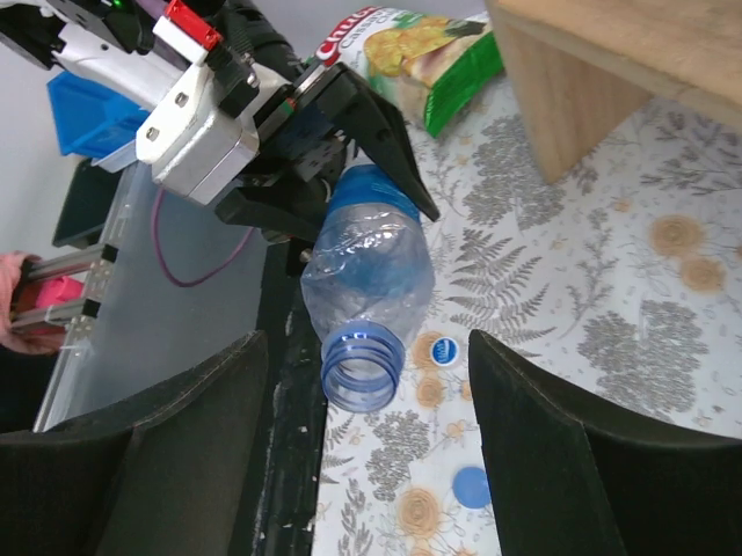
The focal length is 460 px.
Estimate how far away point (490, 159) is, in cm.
50.7
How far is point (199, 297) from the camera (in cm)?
66.8
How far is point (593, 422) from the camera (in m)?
0.08
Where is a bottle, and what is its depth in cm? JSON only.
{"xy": [366, 278], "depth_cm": 20.5}
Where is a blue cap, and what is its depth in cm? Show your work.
Pixel: (470, 481)
Edge pixels: (472, 467), (472, 507)
Span in pixels = 507 - 467 = 40 px
Physical span ≈ 3.2 cm
Depth = focal length * physical span / span in pixels = 460 * 3.2 / 40 = 36.8 cm
